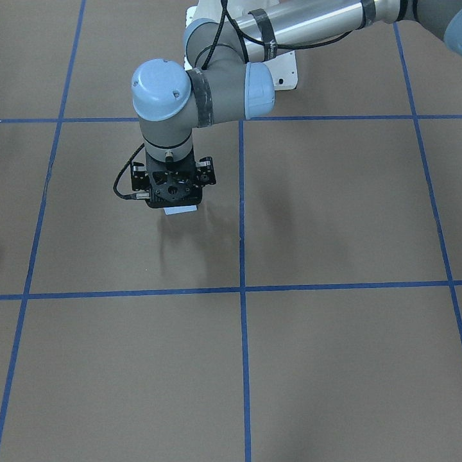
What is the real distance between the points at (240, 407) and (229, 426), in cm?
3.5
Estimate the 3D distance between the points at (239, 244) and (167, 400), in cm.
30.9
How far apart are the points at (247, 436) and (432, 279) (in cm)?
45.0
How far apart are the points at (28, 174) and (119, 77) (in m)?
0.303
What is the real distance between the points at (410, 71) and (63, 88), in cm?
81.7
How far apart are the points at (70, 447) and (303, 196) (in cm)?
61.4
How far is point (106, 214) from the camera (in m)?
0.884
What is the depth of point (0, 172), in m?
0.917
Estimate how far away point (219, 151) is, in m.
0.963
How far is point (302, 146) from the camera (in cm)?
97.4
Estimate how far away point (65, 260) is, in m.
0.843
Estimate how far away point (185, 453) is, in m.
0.719
